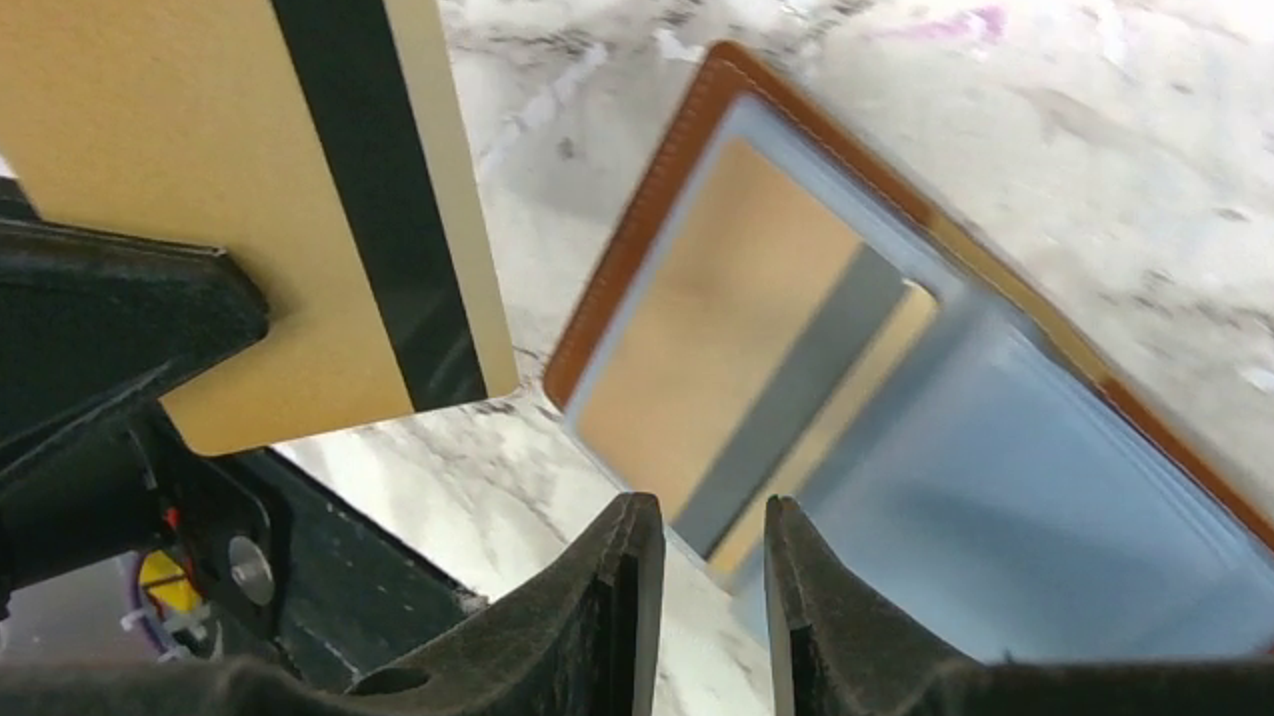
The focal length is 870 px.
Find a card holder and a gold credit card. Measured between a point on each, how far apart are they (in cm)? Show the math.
Card holder: at (987, 469), depth ~ 16.1 cm
Gold credit card: at (197, 63), depth ~ 10.3 cm
Offset in the image plane ~ 12.3 cm
Depth offset = 16.1 - 10.3 = 5.8 cm
Straight-line distance = sqrt(offset in the image plane**2 + depth offset**2) = sqrt(12.3**2 + 5.8**2) = 13.6 cm
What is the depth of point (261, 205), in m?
0.116
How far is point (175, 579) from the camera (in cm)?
39.5
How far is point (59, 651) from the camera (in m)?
0.459
